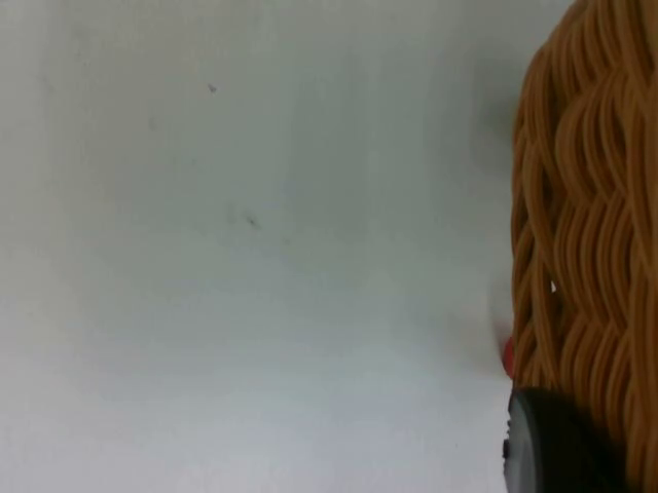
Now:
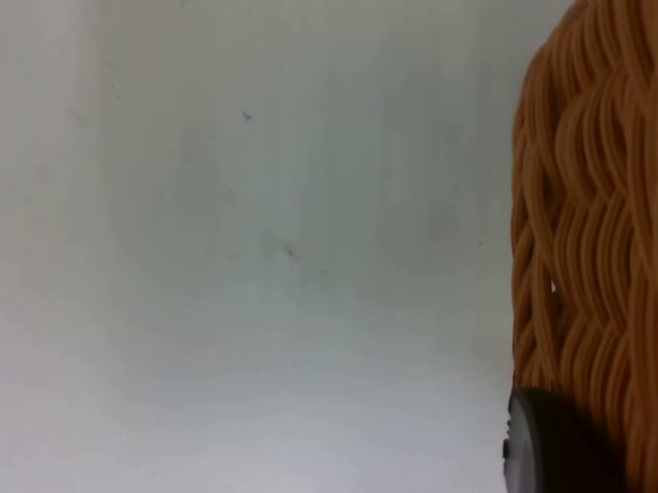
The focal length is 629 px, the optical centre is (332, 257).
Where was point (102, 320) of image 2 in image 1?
[67, 283]
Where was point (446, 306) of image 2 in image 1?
[404, 279]
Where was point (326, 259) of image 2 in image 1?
[289, 230]
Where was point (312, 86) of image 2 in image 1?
[277, 62]
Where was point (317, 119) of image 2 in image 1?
[281, 94]
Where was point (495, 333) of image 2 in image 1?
[450, 305]
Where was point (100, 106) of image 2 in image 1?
[67, 73]
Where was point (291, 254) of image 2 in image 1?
[255, 224]
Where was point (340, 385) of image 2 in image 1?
[301, 352]
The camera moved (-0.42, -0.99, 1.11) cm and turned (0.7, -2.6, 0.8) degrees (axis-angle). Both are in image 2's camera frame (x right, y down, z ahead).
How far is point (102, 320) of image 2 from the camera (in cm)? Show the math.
Match in image 1: (67, 283)
Lens distortion: small
With the camera's turn undone = (67, 283) rotated by (-0.7, 2.6, -0.8) degrees = (100, 294)
Parallax in y = 294 - 320 = -26 px
Pixels from centre = 294 - 257 = 37 px
Depth = (focal length * move down - pixels from centre * move ahead) / parallax = (629 * (-0.99) - 37 * 1.11) / (-26) = (-622.71 - 41.07) / (-26) = -663.78 / (-26) = 25.5 cm
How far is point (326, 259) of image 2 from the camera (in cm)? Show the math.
Match in image 1: (289, 230)
Lens distortion: small
With the camera's turn undone = (289, 230) rotated by (-0.7, 2.6, -0.8) degrees = (317, 238)
Parallax in y = 238 - 259 = -21 px
Pixels from centre = 238 - 257 = -19 px
Depth = (focal length * move down - pixels from centre * move ahead) / parallax = (629 * (-0.99) - (-19) * 1.11) / (-21) = (-622.71 - (-21.09)) / (-21) = -601.62 / (-21) = 28.6 cm
